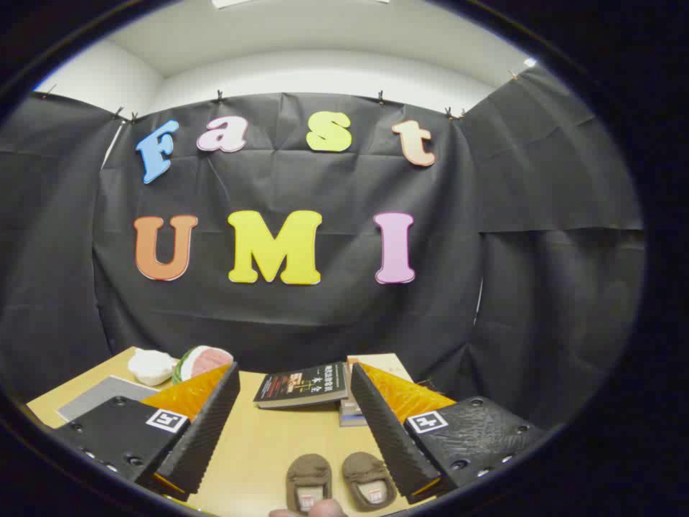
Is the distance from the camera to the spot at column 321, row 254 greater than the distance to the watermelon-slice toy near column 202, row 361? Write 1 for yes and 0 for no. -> 1
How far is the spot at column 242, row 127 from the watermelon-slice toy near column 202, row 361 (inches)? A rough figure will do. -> Approx. 41 inches.
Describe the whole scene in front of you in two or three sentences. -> Two black gripper jaws with orange parts and square markers reach over a light wooden table. On the table are a pair of brown shoes, some books, a white object and a red, white and green object that looks like a watermelon. Behind it hangs a black curtain with colourful letters spelling "Fast UMI".
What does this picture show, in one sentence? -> It shows a fisheye view past a gripper's two jaws of a table with small brown shoes, books and a few other items, in front of a black backdrop with colourful letters.
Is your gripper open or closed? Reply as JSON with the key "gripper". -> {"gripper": "open"}
